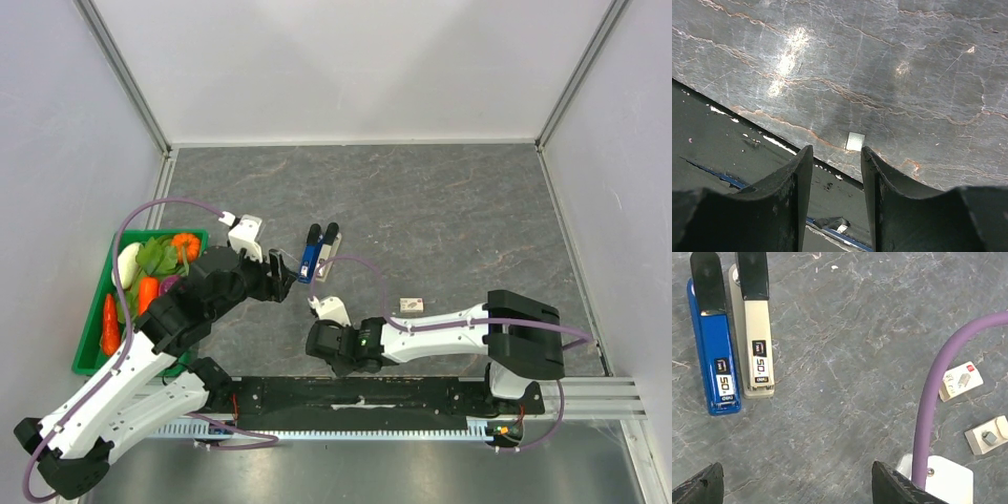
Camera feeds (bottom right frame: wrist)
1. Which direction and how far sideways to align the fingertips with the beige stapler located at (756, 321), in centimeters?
Left: 4.0 centimeters.
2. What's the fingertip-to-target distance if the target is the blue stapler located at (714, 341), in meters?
0.223 meters.
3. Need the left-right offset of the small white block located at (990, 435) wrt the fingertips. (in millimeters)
Right: 225 millimeters.
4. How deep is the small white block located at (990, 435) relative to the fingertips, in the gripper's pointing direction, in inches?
7.4 inches.
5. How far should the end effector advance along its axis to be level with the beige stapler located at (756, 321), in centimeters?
21.7 centimeters.
